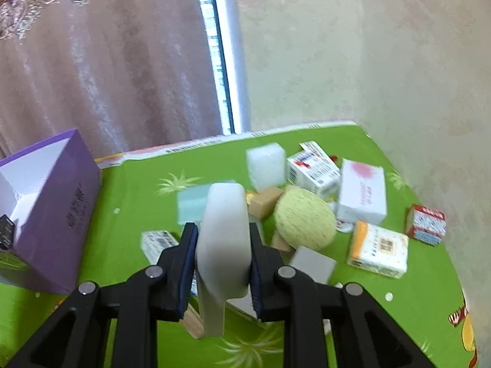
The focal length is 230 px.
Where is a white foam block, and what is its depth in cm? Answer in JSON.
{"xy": [223, 238], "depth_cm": 9.4}
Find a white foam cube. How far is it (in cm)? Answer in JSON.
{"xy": [265, 164], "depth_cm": 30.7}
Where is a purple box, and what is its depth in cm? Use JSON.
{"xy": [71, 201], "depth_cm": 27.6}
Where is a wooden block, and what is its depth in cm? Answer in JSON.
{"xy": [265, 201], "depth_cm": 27.2}
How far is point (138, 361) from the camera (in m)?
0.042
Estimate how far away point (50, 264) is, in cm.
19.9
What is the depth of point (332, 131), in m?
0.421
